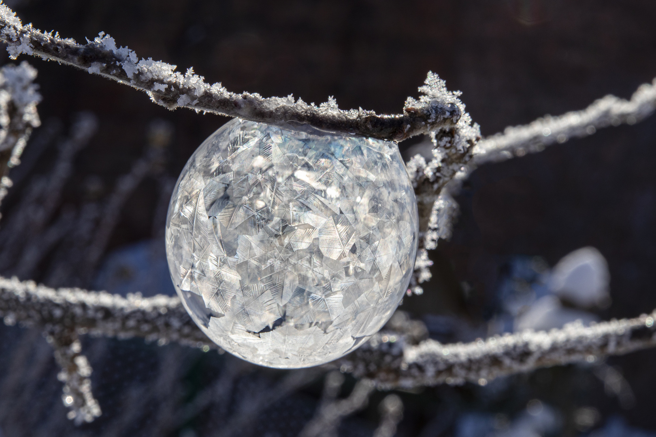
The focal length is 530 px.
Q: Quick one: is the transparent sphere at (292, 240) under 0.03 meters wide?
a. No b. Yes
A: a
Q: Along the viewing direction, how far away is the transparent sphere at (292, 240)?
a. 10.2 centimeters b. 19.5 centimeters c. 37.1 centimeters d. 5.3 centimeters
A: a
